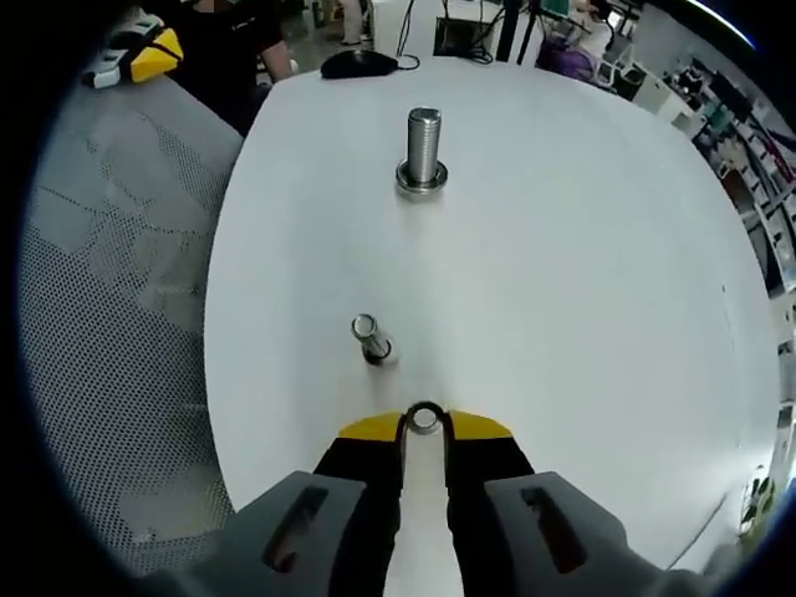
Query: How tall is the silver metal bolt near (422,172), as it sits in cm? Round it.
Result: 7 centimetres
